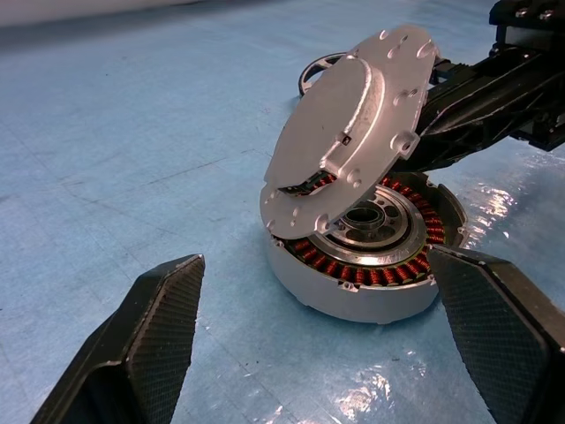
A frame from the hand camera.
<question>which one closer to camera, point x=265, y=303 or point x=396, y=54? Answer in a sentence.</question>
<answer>Of point x=265, y=303 and point x=396, y=54, the one in front from the camera's view is point x=396, y=54.</answer>
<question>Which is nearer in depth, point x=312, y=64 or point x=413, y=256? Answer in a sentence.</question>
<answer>Out of point x=312, y=64 and point x=413, y=256, closest to the camera is point x=413, y=256.</answer>
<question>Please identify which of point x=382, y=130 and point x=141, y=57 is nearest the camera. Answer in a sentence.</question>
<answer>Of the two, point x=382, y=130 and point x=141, y=57, the one nearest the camera is point x=382, y=130.</answer>
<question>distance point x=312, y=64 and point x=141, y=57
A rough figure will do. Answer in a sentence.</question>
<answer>Measured point to point, point x=312, y=64 and point x=141, y=57 are 7 inches apart.</answer>
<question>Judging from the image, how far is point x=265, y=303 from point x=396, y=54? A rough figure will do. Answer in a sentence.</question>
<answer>The segment joining point x=265, y=303 and point x=396, y=54 has a length of 4 inches.</answer>
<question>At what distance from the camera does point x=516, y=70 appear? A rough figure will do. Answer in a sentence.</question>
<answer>From where the picture was taken, point x=516, y=70 is about 5 inches away.</answer>
